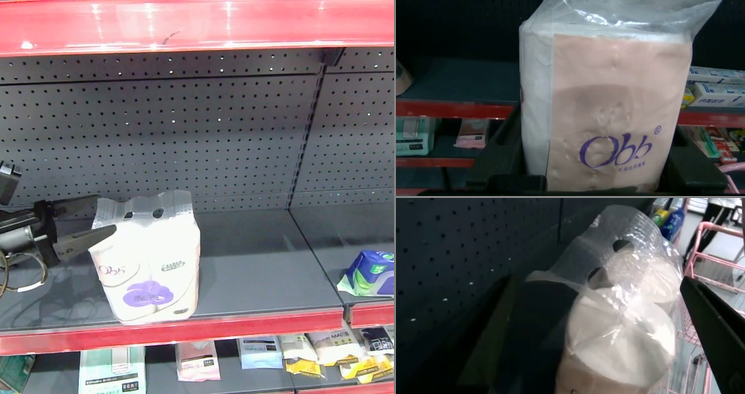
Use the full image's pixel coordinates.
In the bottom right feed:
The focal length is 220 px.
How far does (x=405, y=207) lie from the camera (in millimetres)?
260

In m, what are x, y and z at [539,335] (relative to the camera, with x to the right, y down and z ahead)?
(-0.050, 0.065, 0.361)

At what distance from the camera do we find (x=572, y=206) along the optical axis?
613mm

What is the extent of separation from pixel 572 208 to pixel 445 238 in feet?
1.279

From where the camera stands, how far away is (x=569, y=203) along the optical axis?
59.5 cm

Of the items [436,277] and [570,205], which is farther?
[570,205]

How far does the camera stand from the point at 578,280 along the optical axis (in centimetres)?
15.3

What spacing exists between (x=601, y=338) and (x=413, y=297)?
0.266m

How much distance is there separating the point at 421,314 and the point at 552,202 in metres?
0.367

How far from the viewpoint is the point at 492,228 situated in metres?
0.383

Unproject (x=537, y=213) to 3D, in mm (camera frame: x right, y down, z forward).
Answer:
(-72, -181, 485)

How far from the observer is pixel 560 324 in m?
0.385

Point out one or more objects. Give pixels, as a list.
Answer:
- pack [617, 335]
- pink cart [731, 256]

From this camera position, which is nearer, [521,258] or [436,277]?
[436,277]

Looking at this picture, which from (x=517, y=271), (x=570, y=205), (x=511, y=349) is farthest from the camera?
(x=570, y=205)

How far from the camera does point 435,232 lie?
29.9 cm

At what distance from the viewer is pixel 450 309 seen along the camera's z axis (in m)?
0.345

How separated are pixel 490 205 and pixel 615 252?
272 mm
